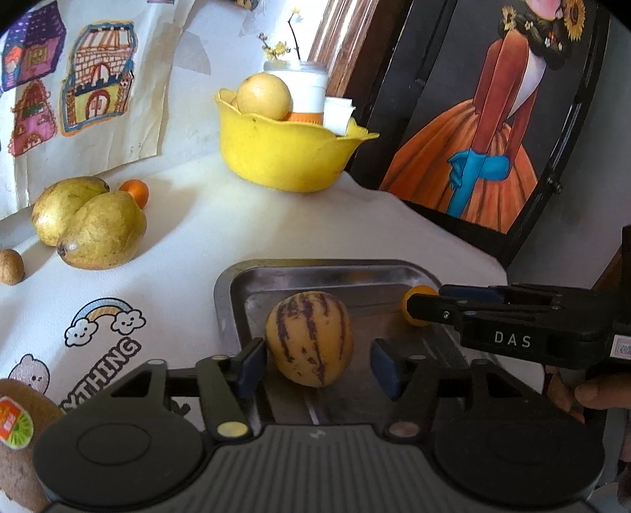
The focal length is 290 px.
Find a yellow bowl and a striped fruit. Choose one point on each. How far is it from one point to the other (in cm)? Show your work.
Yellow bowl: at (286, 155), depth ≈ 29.3 cm
Striped fruit: at (307, 328), depth ≈ 12.9 cm
Gap across the image ≈ 15.3 cm
Depth gap = 29.3 - 12.9 = 16.4 cm
Straight-line distance = sqrt(gap across the image^2 + depth gap^2) = sqrt(15.3^2 + 16.4^2) = 22.4 cm
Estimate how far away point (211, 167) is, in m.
0.350
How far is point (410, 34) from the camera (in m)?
0.463
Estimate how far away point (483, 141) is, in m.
0.665
